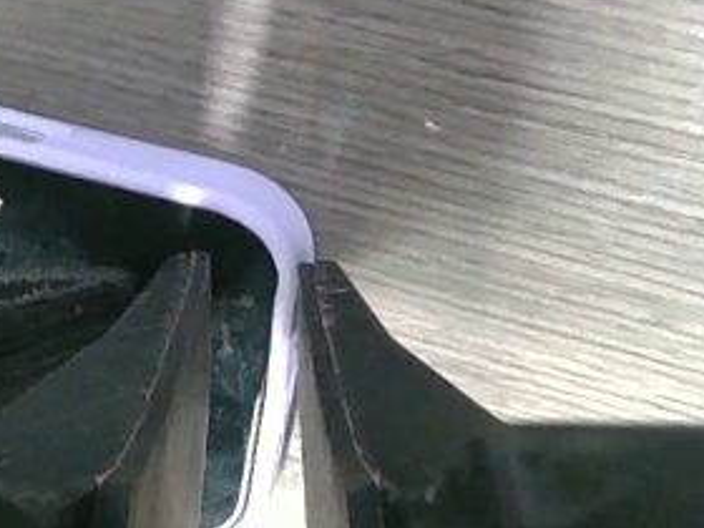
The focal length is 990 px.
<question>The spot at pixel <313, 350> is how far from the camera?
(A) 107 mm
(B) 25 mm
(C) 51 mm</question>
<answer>(A) 107 mm</answer>
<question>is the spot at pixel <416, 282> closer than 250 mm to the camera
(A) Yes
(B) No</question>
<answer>(A) Yes</answer>
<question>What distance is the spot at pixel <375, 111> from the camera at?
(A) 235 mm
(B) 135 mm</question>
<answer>(B) 135 mm</answer>
